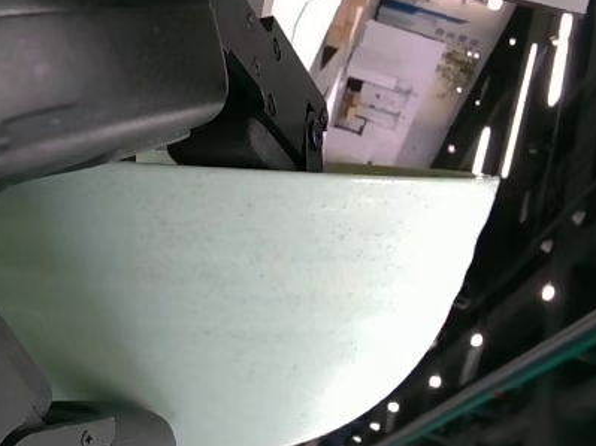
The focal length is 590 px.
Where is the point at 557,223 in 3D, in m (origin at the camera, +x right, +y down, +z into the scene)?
(2.336, 0.010, 5.528)

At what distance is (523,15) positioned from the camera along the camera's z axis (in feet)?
20.693

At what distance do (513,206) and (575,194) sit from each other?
1.238 metres

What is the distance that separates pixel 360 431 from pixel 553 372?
8.806 ft

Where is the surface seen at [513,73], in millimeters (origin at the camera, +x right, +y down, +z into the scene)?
(2220, -1541, 6440)

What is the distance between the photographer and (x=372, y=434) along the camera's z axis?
22.834ft

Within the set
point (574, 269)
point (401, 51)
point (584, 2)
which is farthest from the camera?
point (401, 51)

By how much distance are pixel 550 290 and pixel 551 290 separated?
3.2 centimetres

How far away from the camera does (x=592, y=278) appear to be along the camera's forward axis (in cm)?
514.6

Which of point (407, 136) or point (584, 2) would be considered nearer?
point (584, 2)

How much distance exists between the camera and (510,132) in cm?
648.6

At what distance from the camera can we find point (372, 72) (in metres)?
6.727

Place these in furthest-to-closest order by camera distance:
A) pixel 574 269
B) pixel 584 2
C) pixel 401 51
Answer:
pixel 401 51
pixel 574 269
pixel 584 2

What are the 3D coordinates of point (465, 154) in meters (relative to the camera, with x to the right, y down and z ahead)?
(1.867, -0.761, 6.875)

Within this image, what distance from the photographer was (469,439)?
594.4 centimetres

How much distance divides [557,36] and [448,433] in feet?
13.833

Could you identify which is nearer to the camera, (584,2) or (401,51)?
(584,2)

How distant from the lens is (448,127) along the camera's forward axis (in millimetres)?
6843

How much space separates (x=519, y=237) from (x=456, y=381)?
1668 millimetres

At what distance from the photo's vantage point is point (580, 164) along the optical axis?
5.450 m

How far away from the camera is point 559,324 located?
5020mm

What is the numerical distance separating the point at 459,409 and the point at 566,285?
170.7 cm
